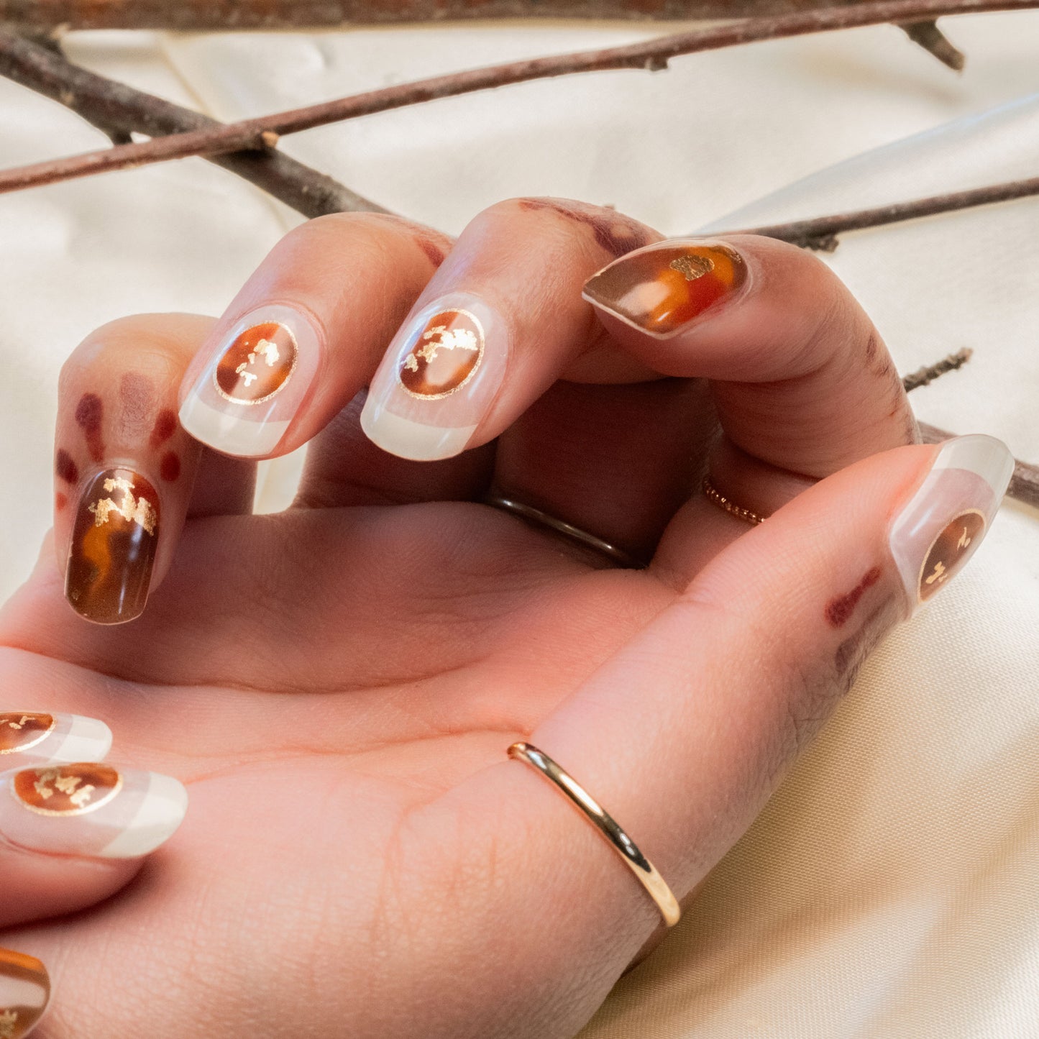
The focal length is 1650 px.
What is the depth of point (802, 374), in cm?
16.8
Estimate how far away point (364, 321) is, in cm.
16.4
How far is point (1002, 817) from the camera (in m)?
0.187
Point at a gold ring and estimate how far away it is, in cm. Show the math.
Location: (605, 828)
Edges: (525, 743), (679, 915)
Span in pixels = √((679 - 525)² + (915 - 743)²) = 231 px
True span ≈ 2.0 cm
Depth = focal length · true span / span in pixels = 1650 · 2.0 / 231 = 14.3 cm
